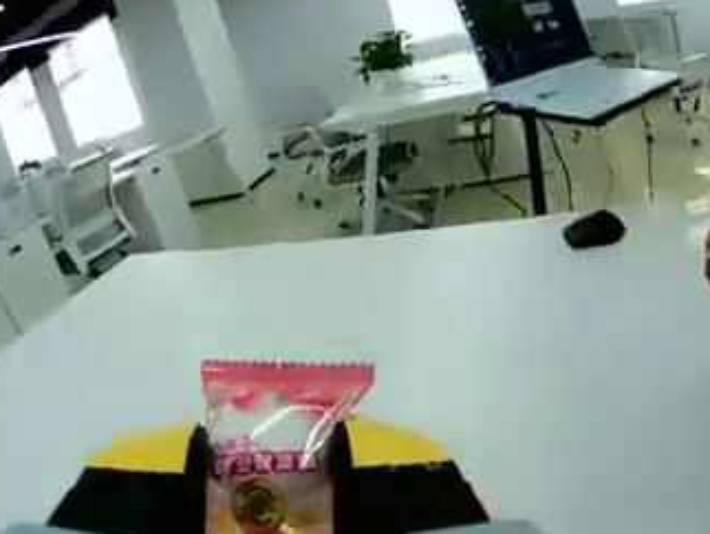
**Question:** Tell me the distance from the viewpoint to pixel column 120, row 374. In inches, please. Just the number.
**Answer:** 24.5

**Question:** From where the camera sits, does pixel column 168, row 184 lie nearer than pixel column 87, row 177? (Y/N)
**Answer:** N

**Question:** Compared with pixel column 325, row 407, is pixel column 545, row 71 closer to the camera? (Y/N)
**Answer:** N

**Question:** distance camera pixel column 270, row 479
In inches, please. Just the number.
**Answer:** 3.8

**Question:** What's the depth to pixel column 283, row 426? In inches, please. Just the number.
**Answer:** 4.2

